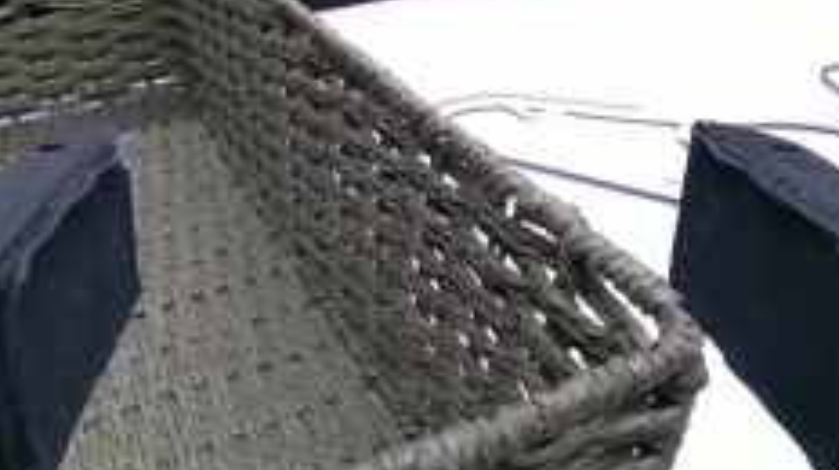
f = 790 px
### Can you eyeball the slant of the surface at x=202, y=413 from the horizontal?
2°.

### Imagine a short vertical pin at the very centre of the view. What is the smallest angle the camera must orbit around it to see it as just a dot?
53°.

